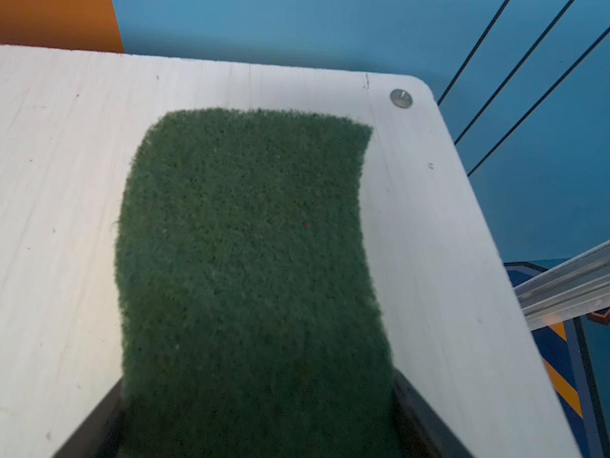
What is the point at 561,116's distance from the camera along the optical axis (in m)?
0.32

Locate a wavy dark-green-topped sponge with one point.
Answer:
[245, 240]

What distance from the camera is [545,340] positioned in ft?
1.75

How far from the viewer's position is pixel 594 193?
382mm

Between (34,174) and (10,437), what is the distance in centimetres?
8.4

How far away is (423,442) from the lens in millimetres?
73

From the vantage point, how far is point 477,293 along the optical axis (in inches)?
5.50

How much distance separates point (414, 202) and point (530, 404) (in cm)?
7.4

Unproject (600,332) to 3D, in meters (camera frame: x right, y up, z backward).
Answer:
(0.346, -0.111, -0.463)

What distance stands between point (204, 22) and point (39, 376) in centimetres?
29.4

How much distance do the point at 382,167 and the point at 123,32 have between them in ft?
1.03

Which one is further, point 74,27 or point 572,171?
point 572,171

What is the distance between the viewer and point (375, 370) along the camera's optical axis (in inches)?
3.64

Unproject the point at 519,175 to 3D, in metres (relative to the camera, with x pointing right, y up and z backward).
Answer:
(0.221, 0.055, -0.380)

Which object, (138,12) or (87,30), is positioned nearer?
(138,12)

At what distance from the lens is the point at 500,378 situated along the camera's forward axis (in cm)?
12.6

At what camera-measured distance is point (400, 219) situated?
0.15 m

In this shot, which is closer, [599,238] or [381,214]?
[381,214]
